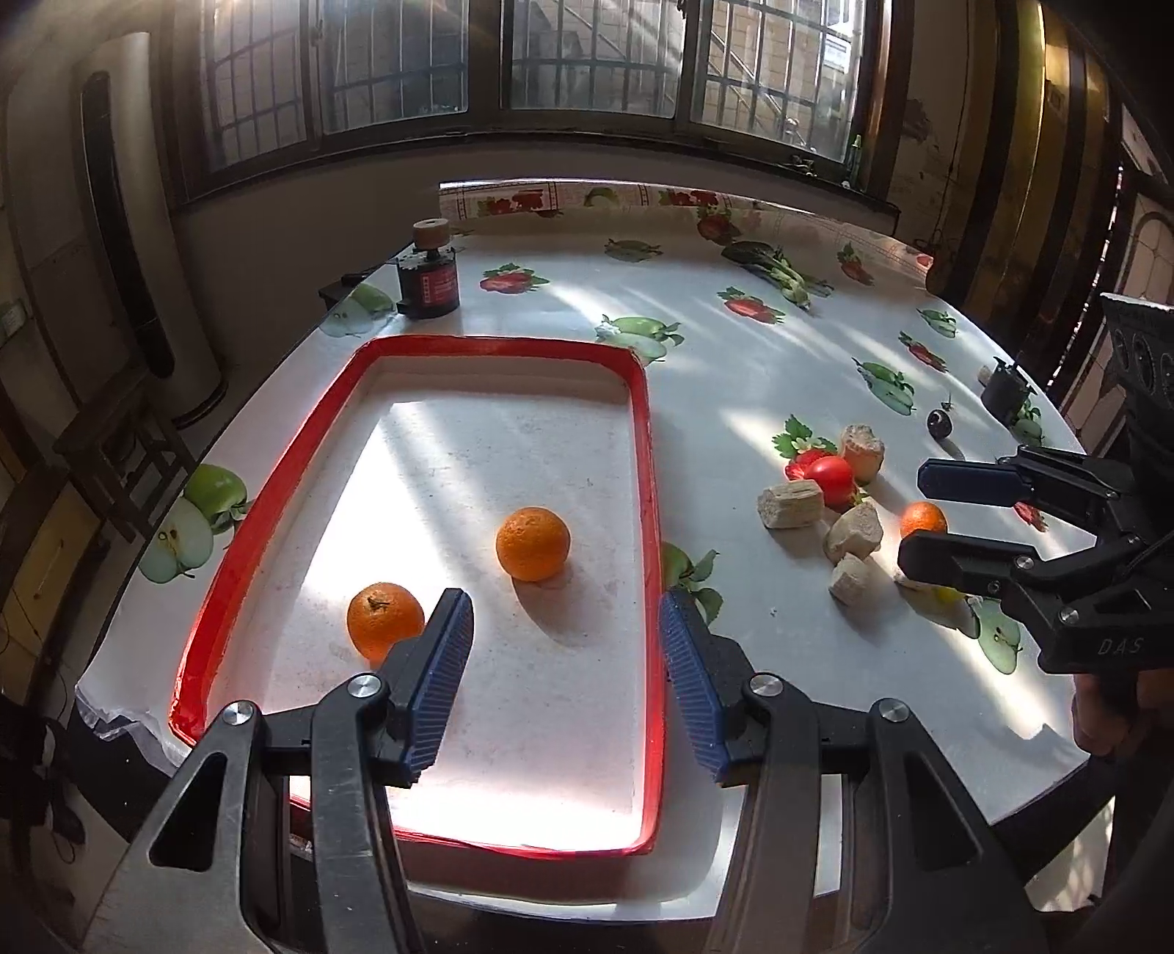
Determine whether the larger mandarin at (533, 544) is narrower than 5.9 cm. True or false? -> True
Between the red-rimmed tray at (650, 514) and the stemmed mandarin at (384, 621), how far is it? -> approx 13.1 cm
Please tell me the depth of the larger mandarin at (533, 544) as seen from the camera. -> I'd estimate 20.0 cm.
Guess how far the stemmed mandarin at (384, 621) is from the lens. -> Its depth is about 16.7 cm.
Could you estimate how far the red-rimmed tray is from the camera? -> Roughly 21.6 cm from the viewpoint.
